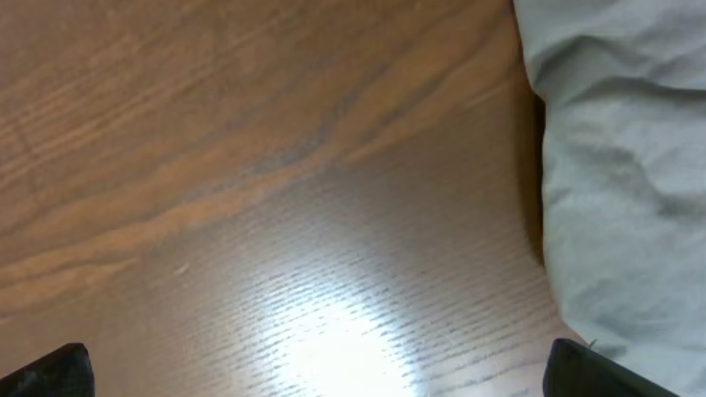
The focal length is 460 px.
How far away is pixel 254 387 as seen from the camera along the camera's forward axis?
29.8cm

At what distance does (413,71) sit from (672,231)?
0.500 ft

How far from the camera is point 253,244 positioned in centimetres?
27.6

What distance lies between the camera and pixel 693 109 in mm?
226

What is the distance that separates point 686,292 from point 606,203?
6.7 centimetres

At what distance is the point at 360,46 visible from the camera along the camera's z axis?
0.251m

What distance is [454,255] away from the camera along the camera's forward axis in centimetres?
27.6

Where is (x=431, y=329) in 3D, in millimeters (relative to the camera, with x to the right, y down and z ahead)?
(48, 81, 286)

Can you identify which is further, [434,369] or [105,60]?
[434,369]

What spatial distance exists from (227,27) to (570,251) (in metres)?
0.215

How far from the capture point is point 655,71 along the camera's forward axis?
0.738 feet

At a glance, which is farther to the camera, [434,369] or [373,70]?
[434,369]

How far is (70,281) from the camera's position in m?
0.283

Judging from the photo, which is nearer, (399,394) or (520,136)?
(520,136)

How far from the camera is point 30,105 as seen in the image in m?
0.258

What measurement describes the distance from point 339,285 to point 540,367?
135 millimetres

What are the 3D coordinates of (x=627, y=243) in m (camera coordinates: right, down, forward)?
(0.135, 0.022, 0.238)
